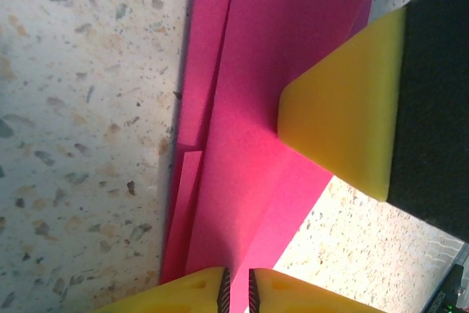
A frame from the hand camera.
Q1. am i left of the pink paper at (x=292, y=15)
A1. Yes.

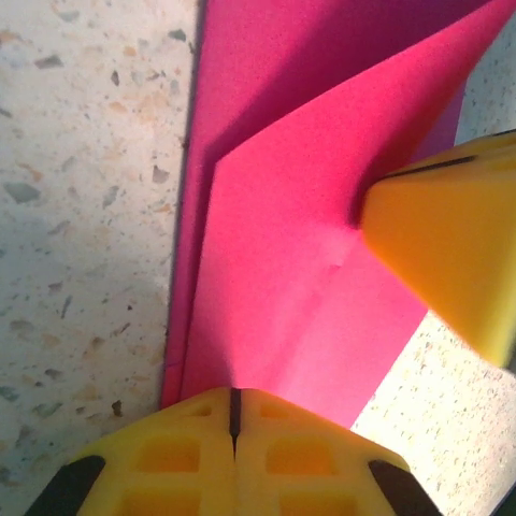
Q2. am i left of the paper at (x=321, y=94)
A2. Yes.

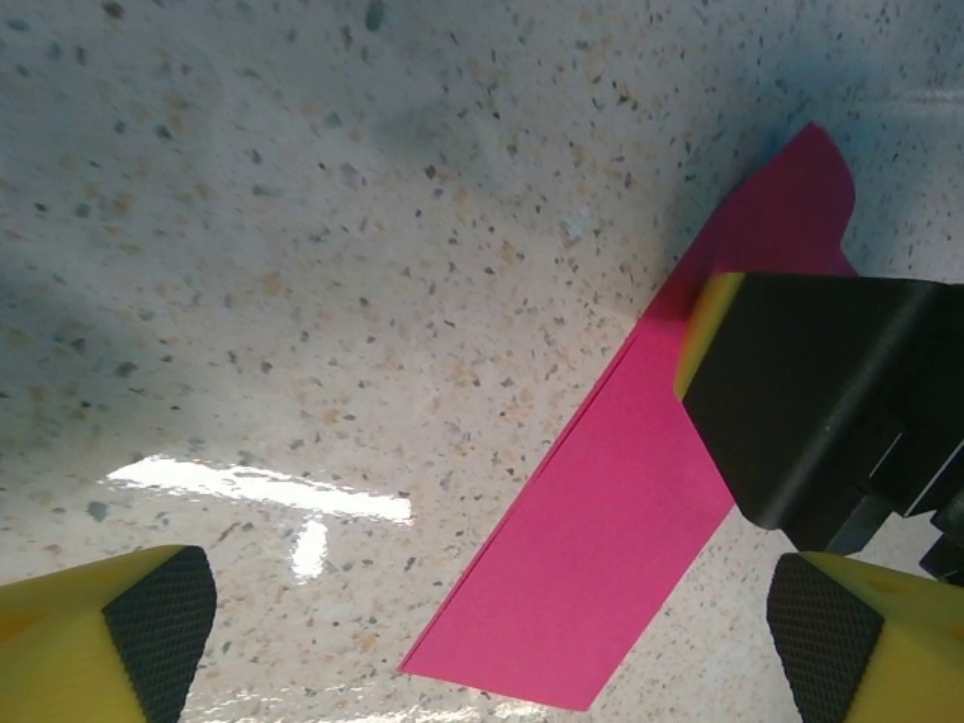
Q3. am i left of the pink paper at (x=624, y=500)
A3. Yes.

